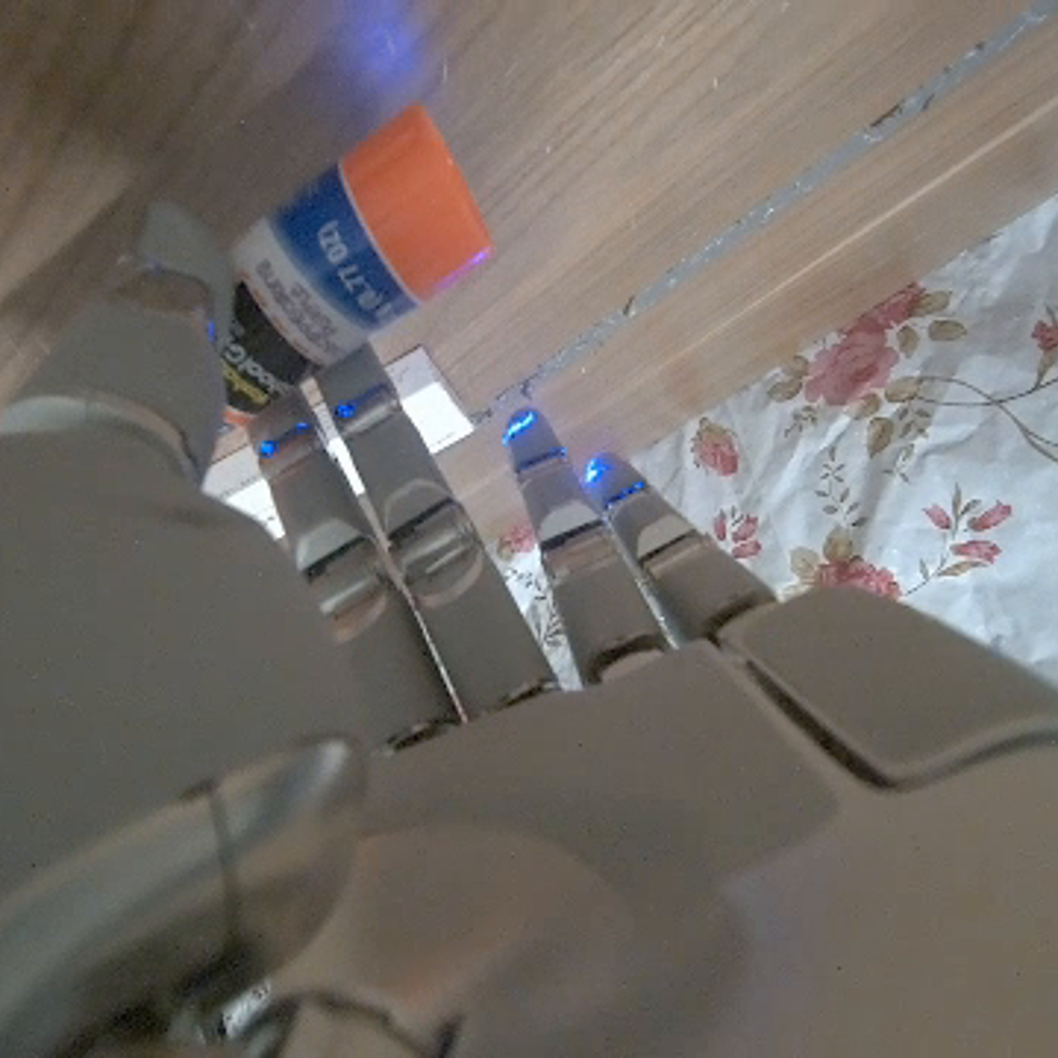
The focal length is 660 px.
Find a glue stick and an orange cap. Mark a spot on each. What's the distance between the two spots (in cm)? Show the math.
Glue stick: at (374, 239), depth ≈ 11.1 cm
Orange cap: at (407, 180), depth ≈ 10.7 cm
Offset in the image plane ≈ 0.9 cm
Depth offset = 11.1 - 10.7 = 0.4 cm
Straight-line distance = √(offset in the image plane² + depth offset²) = √(0.9² + 0.4²) = 1.0 cm
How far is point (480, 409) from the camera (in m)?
0.319
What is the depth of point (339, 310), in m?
0.119
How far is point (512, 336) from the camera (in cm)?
26.6
